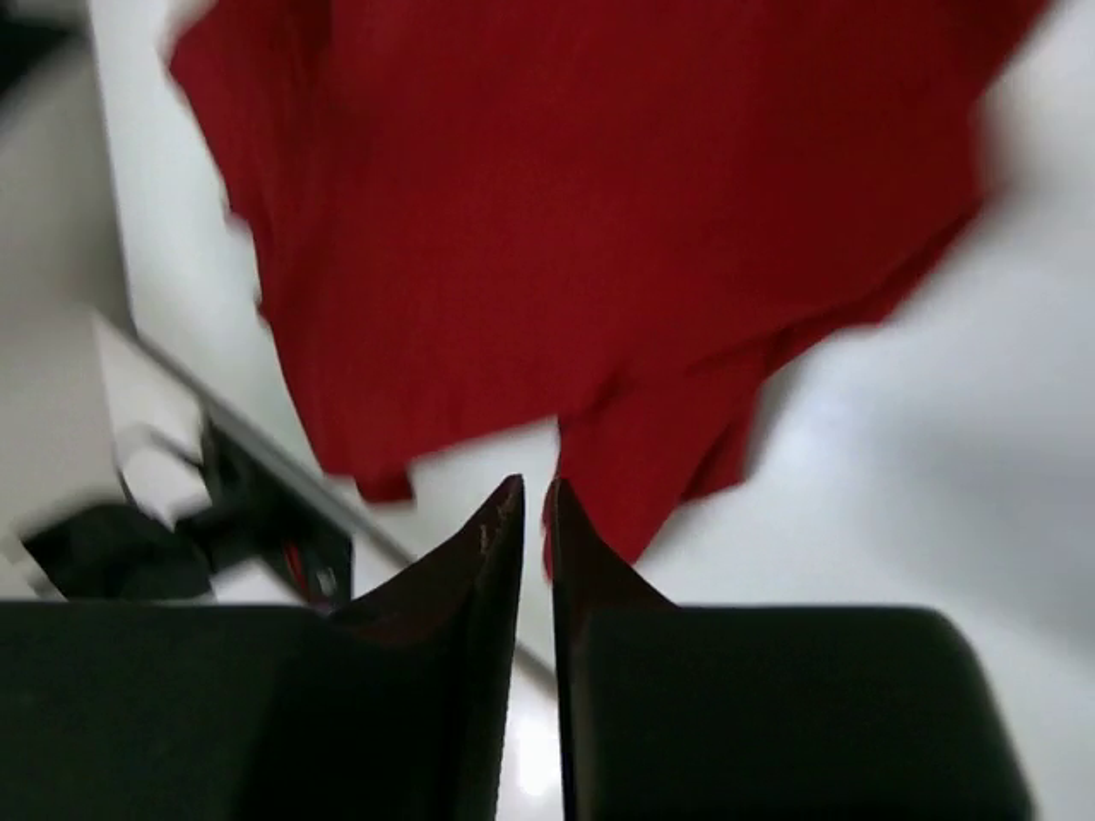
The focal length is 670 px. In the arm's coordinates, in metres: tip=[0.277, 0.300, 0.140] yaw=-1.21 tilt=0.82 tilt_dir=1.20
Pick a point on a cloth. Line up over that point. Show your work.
Cloth: pixel (584, 212)
Spot straight below the gripper: (739, 379)
Error right in the image ≈ -0.068 m
Error up in the image ≈ 0.049 m
Image right, in the arm's axes = (cos(yaw), sin(yaw)) = (cos(-1.21), sin(-1.21)) = (0.353, -0.936)
Image up, in the arm's axes = (-sin(yaw), cos(yaw)) = (0.936, 0.353)
Move = error right × image right + error up × image up = -0.068 × (0.353, -0.936) + 0.049 × (0.936, 0.353) = (0.022, 0.081) m
Target = tip + move = (0.277, 0.300) + (0.022, 0.081) = (0.299, 0.381) m
Distance to move = √(0.022² + 0.081²) = 0.084 m
Already lined up (within 0.02 m)? 0.084 ≥ 0.02, so no
